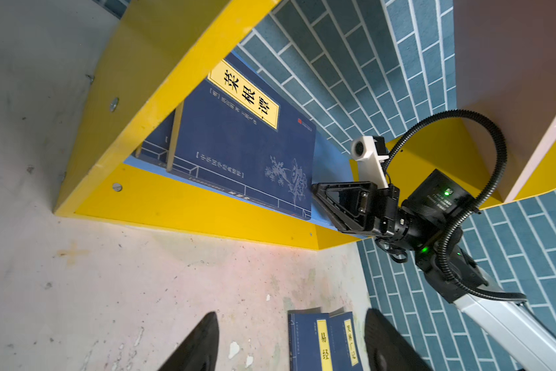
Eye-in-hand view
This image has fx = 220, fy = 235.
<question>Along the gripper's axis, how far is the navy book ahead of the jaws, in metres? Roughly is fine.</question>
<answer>0.15</answer>
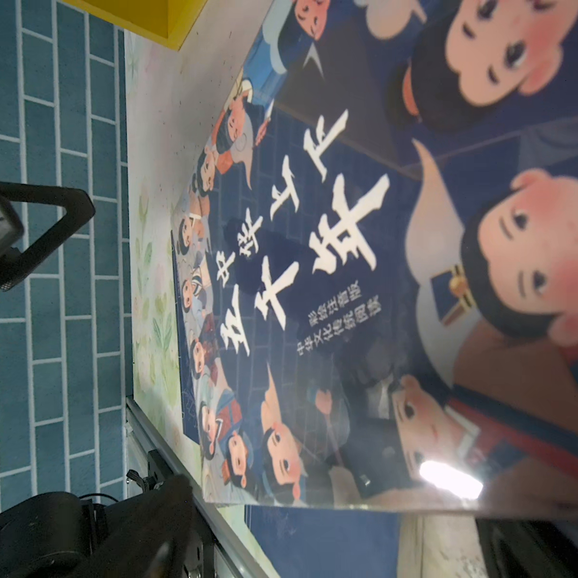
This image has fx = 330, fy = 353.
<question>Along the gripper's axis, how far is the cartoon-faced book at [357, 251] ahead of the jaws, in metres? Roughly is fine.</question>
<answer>0.03</answer>
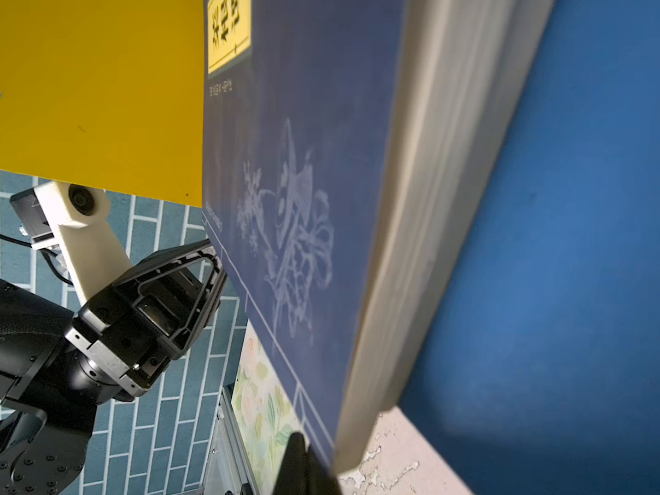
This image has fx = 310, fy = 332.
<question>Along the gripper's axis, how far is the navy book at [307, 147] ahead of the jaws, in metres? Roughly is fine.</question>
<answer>0.01</answer>
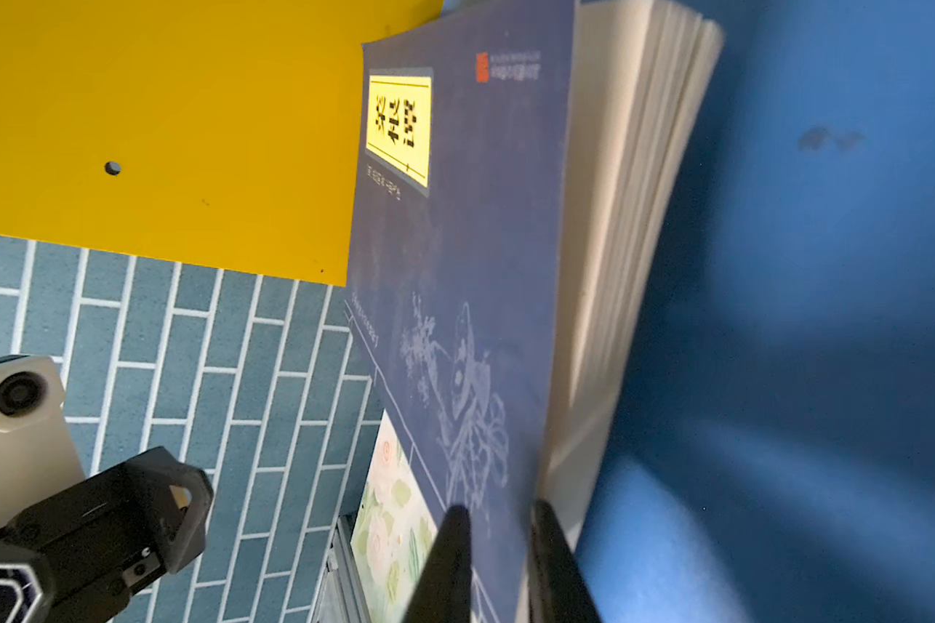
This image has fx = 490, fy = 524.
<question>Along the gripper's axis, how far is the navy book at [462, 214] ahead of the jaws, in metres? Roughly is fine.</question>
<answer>0.05</answer>
